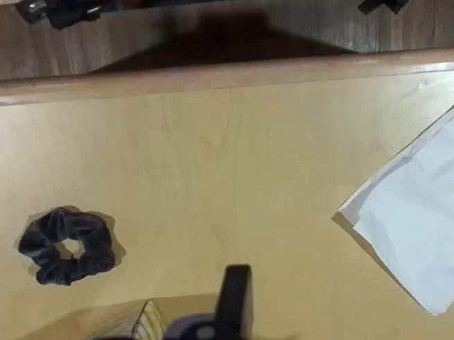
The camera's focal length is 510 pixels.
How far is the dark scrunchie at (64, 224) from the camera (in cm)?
59.7
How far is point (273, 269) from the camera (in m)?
0.644
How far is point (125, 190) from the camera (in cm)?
58.8
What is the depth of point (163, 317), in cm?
64.9
